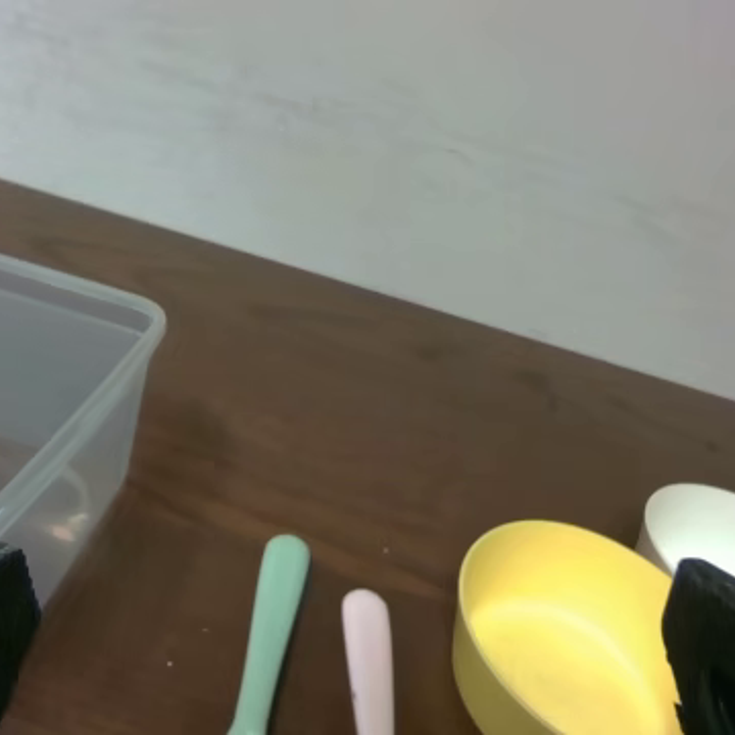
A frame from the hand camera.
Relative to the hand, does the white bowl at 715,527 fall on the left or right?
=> Right
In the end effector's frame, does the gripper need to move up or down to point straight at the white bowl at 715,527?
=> Down
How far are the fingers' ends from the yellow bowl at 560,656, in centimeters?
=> About 26.3 cm
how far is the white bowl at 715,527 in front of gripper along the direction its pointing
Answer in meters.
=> About 0.241 m
